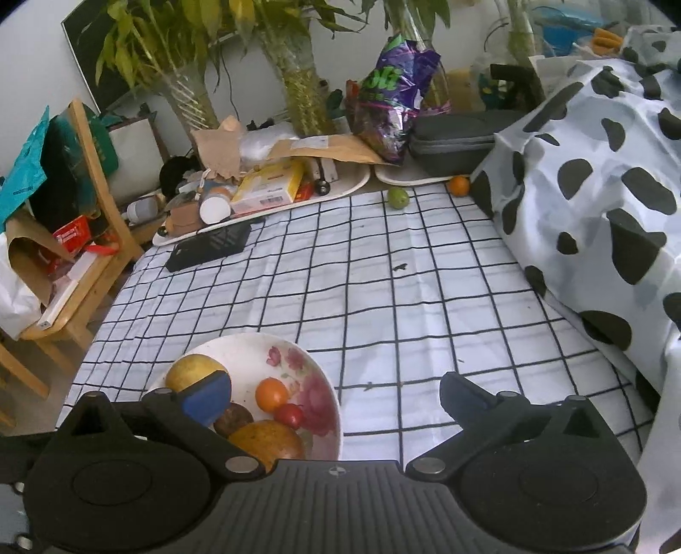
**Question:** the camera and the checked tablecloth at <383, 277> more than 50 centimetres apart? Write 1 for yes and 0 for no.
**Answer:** 0

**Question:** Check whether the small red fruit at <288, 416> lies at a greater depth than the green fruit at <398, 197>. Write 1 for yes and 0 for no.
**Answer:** 0

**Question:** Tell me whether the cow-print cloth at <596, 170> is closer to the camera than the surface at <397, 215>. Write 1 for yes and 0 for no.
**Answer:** 1

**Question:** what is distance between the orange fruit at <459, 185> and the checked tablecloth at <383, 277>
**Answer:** Roughly 17.9 centimetres

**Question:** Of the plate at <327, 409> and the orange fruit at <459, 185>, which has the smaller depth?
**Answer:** The plate

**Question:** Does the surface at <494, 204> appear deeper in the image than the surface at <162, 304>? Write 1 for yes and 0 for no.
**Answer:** 0

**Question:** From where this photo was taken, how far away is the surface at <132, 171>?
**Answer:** Roughly 84.7 centimetres

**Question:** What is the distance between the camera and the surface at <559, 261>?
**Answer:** Roughly 24.2 centimetres

